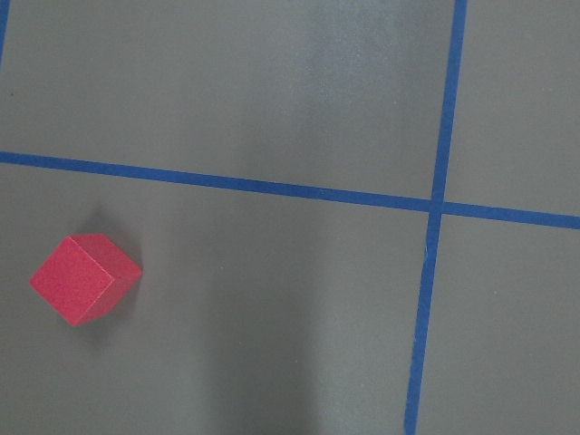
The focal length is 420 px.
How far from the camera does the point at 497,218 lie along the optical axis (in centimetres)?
33.9

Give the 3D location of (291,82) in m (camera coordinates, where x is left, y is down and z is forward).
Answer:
(-0.001, -0.114, 0.354)

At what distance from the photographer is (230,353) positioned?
0.356m

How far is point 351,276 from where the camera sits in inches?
13.71

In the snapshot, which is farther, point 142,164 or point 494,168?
point 142,164

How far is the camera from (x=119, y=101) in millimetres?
367

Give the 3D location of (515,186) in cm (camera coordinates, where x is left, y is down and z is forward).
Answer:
(-18.2, -2.4, 33.8)

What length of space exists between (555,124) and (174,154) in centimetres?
31.5

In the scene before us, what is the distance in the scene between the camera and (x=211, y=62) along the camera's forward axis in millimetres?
361

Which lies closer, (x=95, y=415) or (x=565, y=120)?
(x=565, y=120)

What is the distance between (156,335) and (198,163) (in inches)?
6.04

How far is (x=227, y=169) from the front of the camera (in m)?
0.358

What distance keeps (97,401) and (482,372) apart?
32.8 cm

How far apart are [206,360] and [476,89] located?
0.319 metres

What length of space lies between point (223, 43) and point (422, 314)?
0.284m

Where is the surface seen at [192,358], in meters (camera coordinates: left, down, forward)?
(0.084, 0.122, 0.359)

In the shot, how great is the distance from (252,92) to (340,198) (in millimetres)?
118

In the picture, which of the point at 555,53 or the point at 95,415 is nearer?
the point at 555,53

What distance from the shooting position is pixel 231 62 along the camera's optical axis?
35.9cm

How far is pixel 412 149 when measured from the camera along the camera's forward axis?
0.345 meters

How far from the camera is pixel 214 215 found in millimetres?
359
